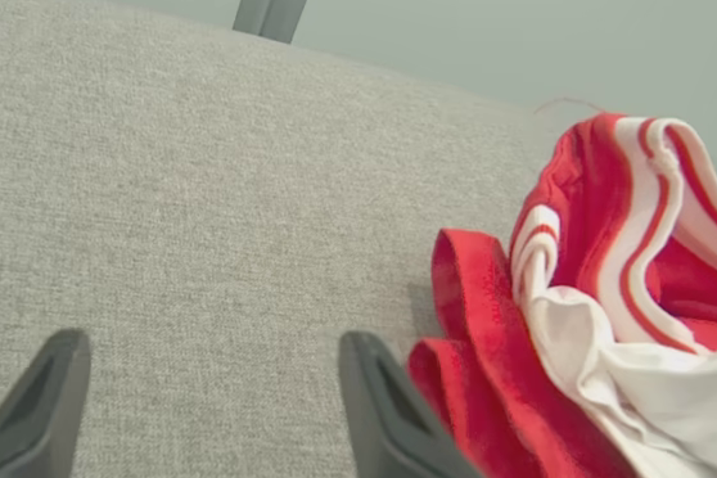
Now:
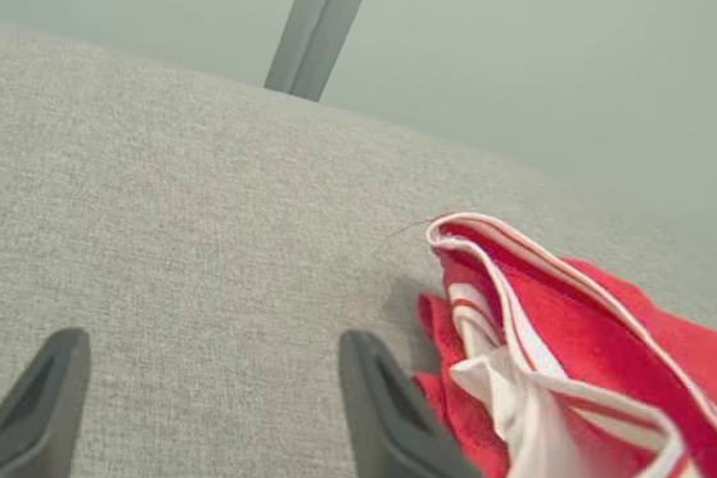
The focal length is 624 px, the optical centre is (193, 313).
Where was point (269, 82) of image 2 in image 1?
[237, 22]
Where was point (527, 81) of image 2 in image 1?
[506, 17]
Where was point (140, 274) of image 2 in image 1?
[97, 242]
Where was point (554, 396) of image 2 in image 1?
moved
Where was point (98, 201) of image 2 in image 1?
[47, 160]
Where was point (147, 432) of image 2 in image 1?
[110, 427]
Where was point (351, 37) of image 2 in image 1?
out of view
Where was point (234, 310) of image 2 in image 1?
[206, 279]
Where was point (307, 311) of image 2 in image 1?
[288, 276]
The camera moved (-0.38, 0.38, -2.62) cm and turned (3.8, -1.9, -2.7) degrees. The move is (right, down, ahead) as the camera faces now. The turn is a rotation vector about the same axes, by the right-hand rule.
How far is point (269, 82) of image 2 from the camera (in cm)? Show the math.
In image 1: (237, 22)
Lens distortion: small
Corrected for the turn = (237, 22) rotated by (-3.8, 1.9, 2.7) degrees = (269, 73)
Shift in y = 73 - 82 = -9 px, too small to triangulate
Depth by eye ≈ 72.2 cm
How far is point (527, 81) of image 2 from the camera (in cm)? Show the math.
In image 1: (506, 17)
Lens distortion: small
Corrected for the turn = (506, 17) rotated by (-3.8, 1.9, 2.7) degrees = (536, 77)
Shift in x = 536 - 527 = 9 px, too small to triangulate
Depth by eye ≈ 73.7 cm
